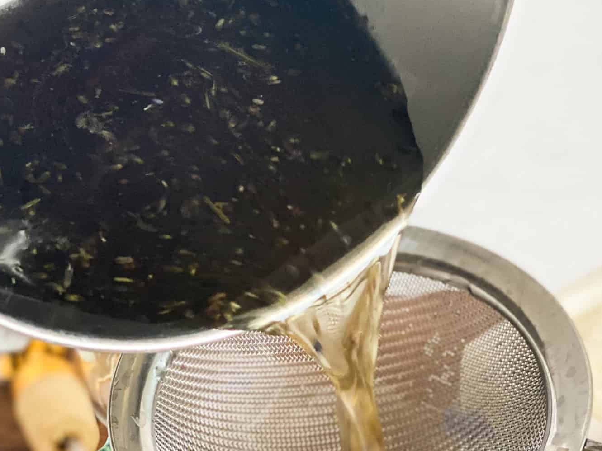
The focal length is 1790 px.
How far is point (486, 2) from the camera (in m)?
0.441
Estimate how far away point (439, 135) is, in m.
0.445
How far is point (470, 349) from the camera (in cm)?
51.8
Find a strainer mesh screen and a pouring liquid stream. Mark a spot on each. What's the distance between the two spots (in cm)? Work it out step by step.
Strainer mesh screen: pixel (291, 434), depth ≈ 53.1 cm
Pouring liquid stream: pixel (355, 384), depth ≈ 48.6 cm
Offset in the image plane ≈ 2.3 cm
Depth offset = 53.1 − 48.6 = 4.5 cm
Distance = √(offset in the image plane² + depth offset²) = √(2.3² + 4.5²) = 5.1 cm
